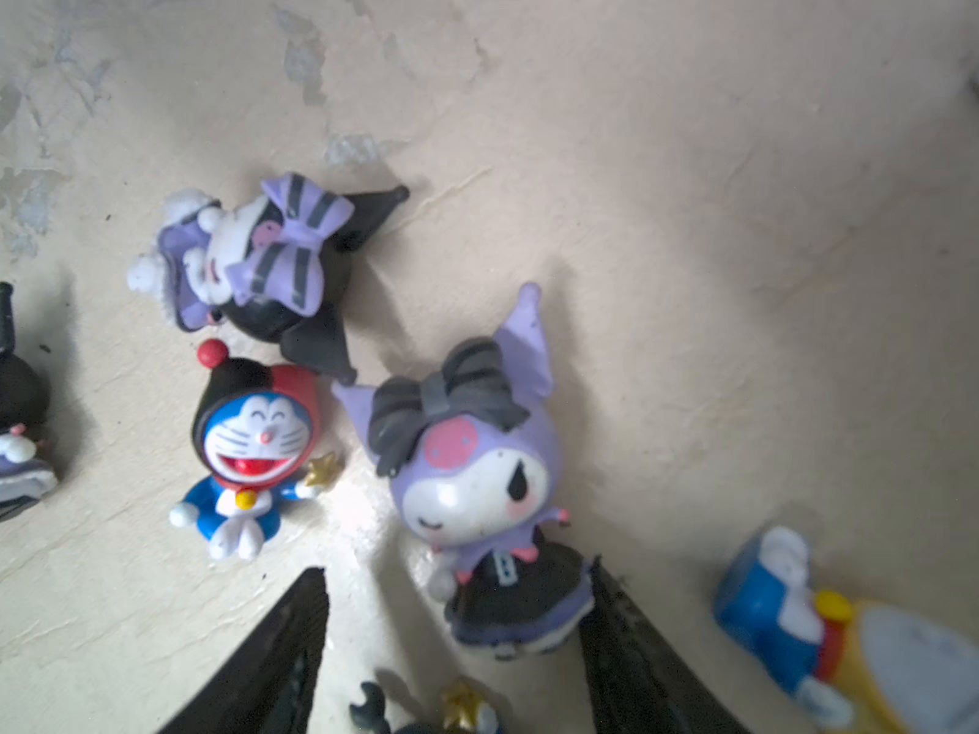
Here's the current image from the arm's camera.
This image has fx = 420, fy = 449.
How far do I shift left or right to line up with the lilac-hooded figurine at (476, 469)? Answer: 0.5 cm to the right
